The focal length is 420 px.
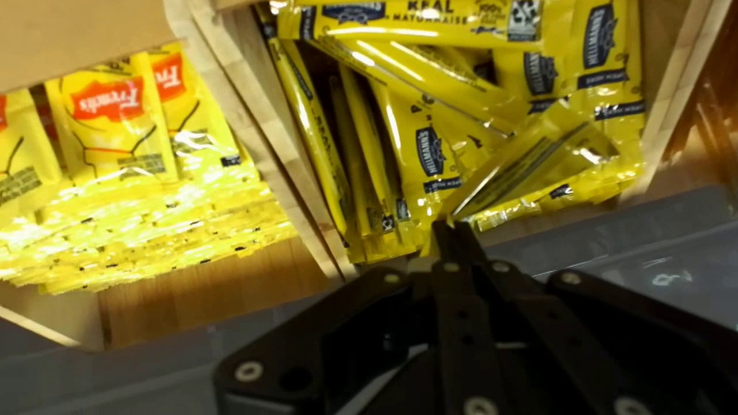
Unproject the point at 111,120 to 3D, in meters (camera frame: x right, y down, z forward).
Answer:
(-0.087, -0.030, 0.142)

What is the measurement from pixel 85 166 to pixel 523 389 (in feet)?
0.495

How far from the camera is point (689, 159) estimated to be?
0.238 m

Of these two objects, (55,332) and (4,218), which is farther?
(55,332)

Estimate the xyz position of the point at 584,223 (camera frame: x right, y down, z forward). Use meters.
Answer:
(0.123, 0.008, 0.244)

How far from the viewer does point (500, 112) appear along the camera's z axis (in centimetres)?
17.2

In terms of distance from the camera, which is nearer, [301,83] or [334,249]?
[301,83]

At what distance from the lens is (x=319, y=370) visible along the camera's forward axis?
0.089 m

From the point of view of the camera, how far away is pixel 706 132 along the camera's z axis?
0.229 meters

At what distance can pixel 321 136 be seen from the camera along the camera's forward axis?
184 mm

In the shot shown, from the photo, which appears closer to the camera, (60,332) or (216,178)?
(216,178)

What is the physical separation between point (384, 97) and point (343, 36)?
3.6 centimetres

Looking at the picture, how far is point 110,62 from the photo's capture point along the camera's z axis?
13.9cm

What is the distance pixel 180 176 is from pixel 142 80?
34 millimetres

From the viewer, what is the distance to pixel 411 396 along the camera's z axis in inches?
3.22

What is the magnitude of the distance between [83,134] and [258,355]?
107 mm

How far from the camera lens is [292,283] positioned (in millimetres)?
259
